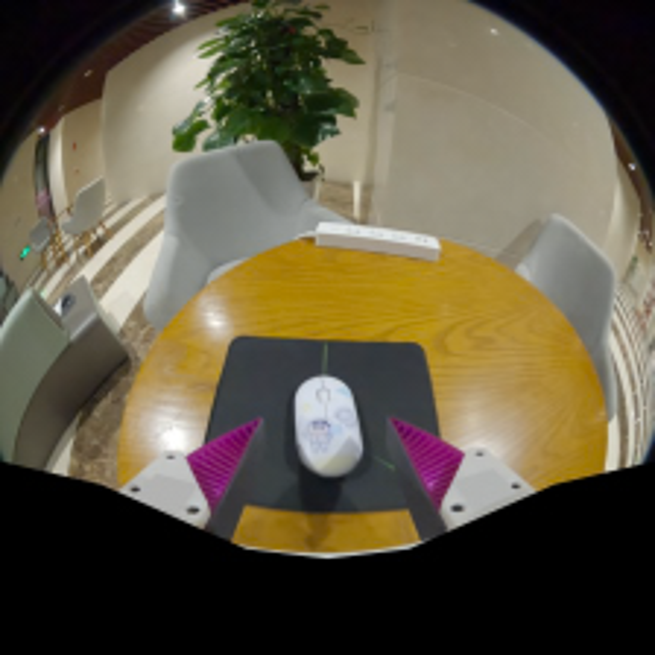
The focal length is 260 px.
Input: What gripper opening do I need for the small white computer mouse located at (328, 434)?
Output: 2.2 in
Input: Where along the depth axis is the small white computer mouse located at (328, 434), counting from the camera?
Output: 8.4 in
